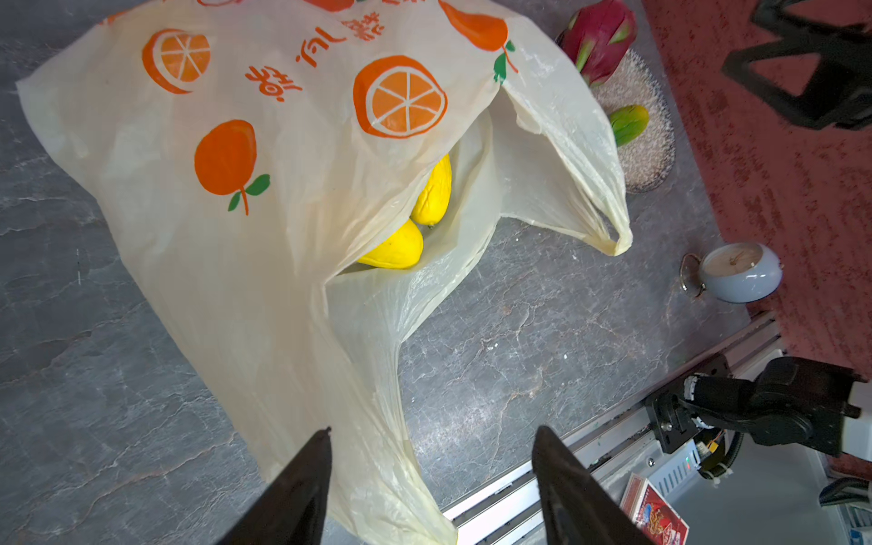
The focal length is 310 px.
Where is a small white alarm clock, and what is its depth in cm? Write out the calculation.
Position in the image: (737, 271)
Opposite edges: (731, 244), (731, 302)
Size in the image = 302 - 244 = 58 px
Actual size ≈ 8.6 cm
Depth = focal length · actual size / size in the image = 310 · 8.6 / 58 = 46.0 cm
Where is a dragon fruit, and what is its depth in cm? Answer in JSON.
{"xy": [597, 38], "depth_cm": 39.5}
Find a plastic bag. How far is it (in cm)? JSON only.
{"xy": [216, 112], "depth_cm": 17.5}
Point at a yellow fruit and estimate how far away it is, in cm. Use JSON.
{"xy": [398, 252], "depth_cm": 27.3}
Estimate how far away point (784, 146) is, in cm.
53.3
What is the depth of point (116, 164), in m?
0.169
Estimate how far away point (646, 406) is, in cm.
41.2
